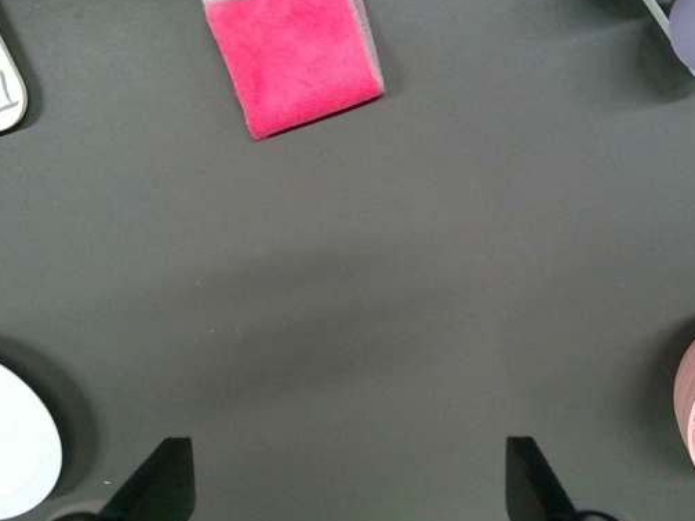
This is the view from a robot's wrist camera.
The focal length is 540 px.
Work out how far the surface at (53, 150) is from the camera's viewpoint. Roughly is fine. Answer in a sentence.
The estimated depth of the surface at (53, 150) from the camera is 50cm.
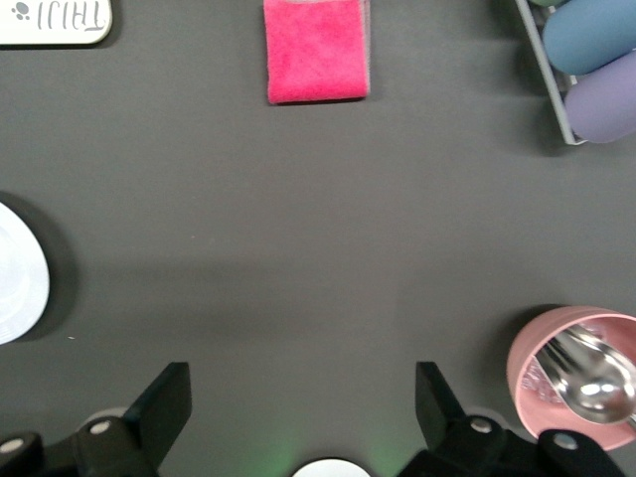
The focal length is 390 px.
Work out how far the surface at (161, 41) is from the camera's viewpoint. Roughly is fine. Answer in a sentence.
The estimated depth of the surface at (161, 41) from the camera is 45cm.
